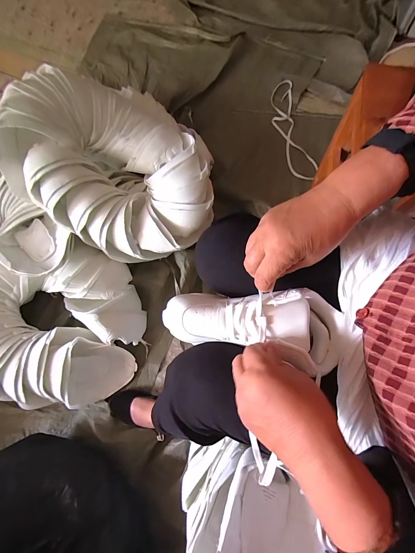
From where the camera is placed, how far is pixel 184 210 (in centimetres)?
68.7

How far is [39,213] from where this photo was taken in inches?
29.23

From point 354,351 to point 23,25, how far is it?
1.79 meters

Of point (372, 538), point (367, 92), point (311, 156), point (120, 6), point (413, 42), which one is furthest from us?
point (120, 6)

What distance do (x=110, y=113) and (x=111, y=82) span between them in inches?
22.13

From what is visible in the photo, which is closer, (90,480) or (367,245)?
(367,245)

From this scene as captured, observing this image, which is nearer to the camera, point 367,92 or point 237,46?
point 367,92

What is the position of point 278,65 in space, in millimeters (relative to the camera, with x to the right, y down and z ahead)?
(285, -839, 1059)

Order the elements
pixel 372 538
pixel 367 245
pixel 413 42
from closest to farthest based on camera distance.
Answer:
pixel 372 538 < pixel 367 245 < pixel 413 42

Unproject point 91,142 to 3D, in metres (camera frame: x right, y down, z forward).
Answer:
(-0.304, -0.353, 0.716)

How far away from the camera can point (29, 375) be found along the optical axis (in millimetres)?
701

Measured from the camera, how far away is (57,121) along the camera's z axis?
65.5 centimetres

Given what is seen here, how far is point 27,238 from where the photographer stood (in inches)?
29.17

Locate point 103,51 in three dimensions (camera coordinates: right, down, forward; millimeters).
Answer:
(-434, -942, 1150)

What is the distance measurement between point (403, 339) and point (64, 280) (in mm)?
750

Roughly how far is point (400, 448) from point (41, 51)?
67.97 inches

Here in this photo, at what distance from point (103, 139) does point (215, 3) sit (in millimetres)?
966

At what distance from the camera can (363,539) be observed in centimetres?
17.8

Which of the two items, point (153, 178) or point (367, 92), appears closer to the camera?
point (367, 92)

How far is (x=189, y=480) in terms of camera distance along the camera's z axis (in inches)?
18.53

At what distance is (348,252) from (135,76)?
1.20m

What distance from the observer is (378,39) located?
1038 mm

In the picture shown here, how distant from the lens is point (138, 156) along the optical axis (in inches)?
27.87
